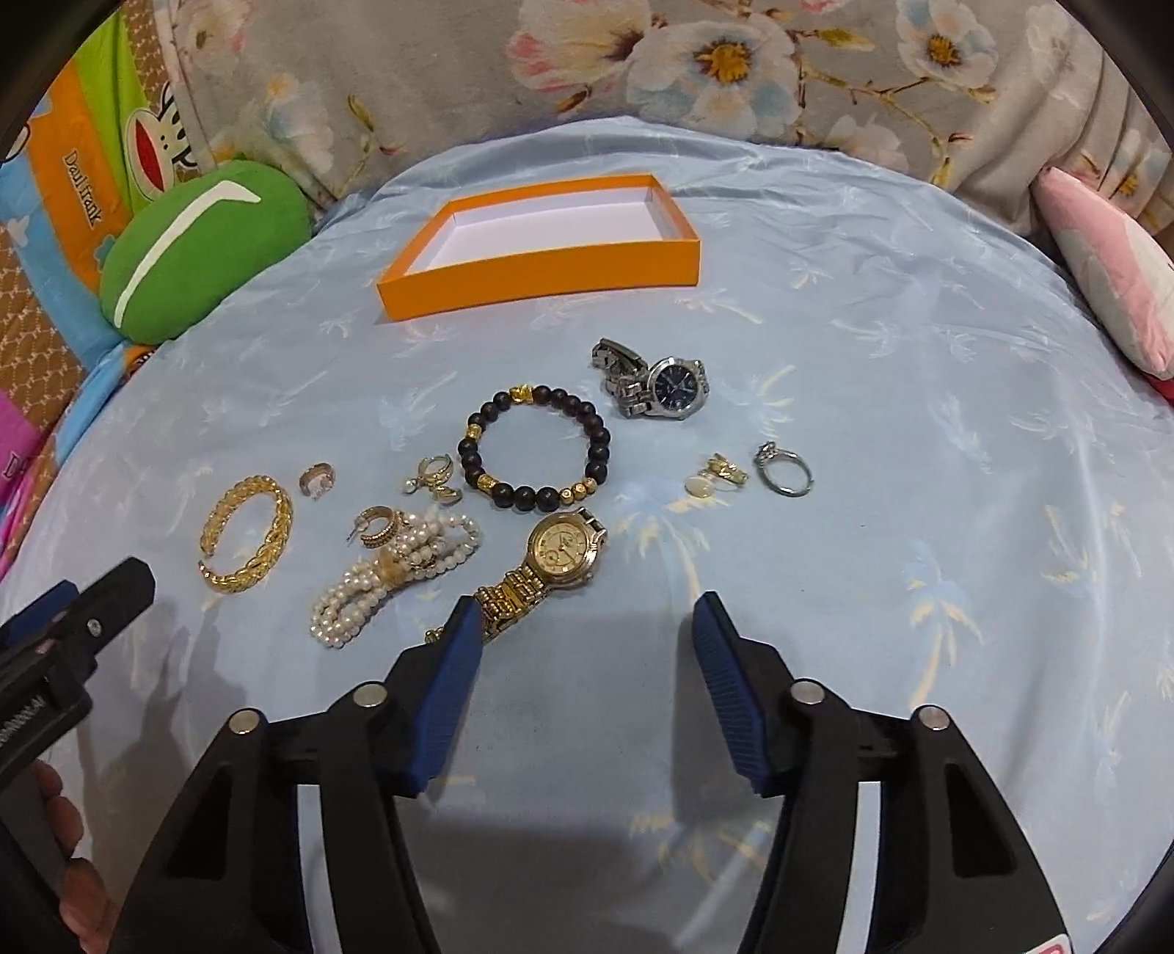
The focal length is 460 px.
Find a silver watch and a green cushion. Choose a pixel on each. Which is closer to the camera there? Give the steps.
Silver watch: pixel (666, 389), depth ~ 17.7 cm
Green cushion: pixel (254, 216), depth ~ 41.1 cm
Depths: 17.7 < 41.1
Answer: silver watch
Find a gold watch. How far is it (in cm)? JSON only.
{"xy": [564, 544], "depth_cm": 13.6}
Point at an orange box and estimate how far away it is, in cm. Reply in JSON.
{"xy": [605, 233], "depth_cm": 33.2}
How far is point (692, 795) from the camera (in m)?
0.10
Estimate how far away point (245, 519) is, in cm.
16.8
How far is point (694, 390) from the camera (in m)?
0.18
